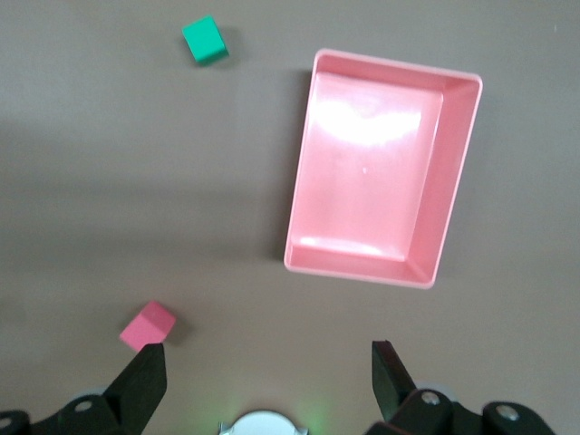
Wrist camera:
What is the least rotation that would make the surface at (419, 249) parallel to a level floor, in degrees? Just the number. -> 85
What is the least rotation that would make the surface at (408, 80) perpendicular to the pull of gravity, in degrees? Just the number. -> 84
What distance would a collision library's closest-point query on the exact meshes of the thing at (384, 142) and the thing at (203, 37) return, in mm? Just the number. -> 133
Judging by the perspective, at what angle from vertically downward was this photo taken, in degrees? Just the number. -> 13
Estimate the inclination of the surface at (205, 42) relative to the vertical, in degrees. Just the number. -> 88
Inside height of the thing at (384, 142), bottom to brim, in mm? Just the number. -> 92
